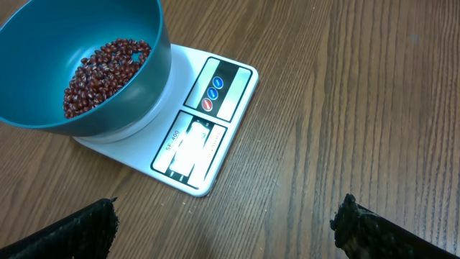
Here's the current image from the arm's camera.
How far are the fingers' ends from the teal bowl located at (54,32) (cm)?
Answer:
The teal bowl located at (54,32) is 28 cm away.
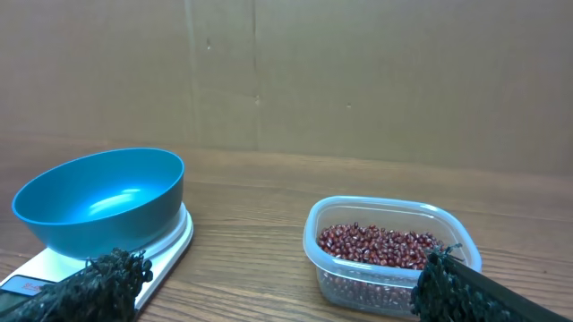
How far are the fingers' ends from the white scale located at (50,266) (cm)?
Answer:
The white scale located at (50,266) is 34 cm away.
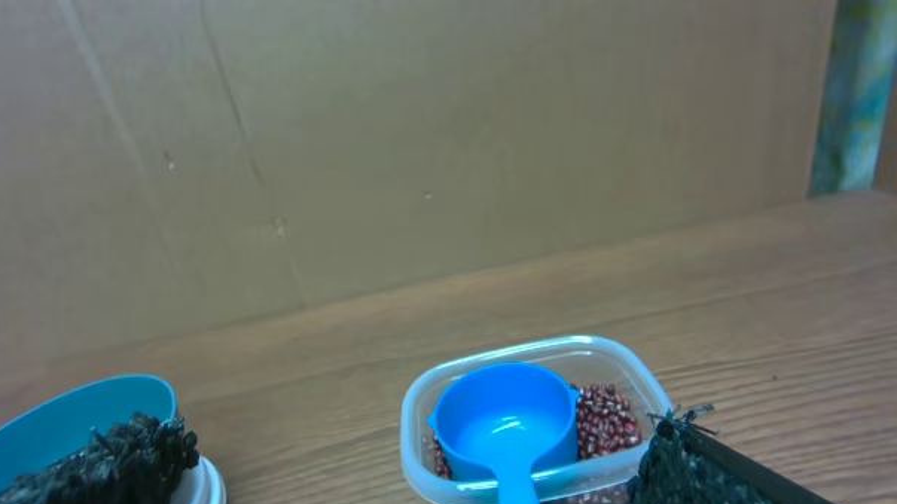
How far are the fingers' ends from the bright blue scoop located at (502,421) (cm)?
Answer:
The bright blue scoop located at (502,421) is 26 cm away.
